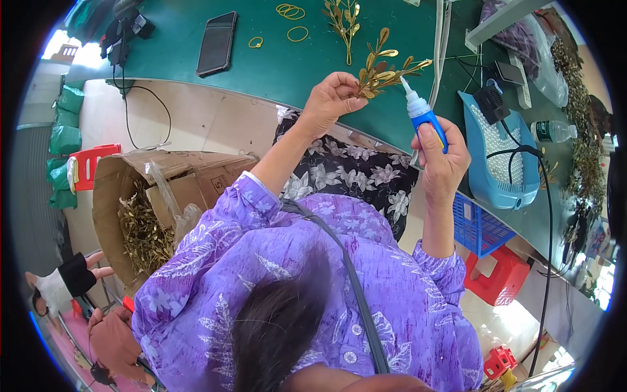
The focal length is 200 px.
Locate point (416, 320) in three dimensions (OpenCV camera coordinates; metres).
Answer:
(0.105, 0.132, 0.166)

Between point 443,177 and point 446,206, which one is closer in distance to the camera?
point 443,177

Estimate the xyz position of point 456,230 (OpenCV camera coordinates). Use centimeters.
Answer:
(83.0, 20.3, 99.1)

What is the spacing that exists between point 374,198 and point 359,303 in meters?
0.36

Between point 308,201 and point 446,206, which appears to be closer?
point 446,206

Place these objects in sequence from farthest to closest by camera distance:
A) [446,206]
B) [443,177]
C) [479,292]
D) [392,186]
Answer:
[479,292] → [392,186] → [446,206] → [443,177]

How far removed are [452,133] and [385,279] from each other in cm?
19.1

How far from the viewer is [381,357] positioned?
0.442ft

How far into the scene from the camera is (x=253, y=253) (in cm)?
18.8

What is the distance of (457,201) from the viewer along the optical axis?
0.91 meters

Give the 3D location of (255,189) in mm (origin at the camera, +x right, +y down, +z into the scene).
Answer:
(-96, -11, 293)

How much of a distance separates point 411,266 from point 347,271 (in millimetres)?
89

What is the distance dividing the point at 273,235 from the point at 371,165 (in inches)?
20.05

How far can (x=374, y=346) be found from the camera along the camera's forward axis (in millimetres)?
144

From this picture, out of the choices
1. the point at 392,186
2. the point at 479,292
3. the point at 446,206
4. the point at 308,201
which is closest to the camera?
the point at 446,206

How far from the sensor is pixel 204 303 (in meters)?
0.13

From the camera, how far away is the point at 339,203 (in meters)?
0.40

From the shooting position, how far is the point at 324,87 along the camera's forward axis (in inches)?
10.40

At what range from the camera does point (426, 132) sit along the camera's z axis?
0.621ft

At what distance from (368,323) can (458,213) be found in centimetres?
105.8

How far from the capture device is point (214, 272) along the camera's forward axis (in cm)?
15.7

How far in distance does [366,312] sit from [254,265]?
12.3 cm

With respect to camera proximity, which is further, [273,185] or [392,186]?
[392,186]
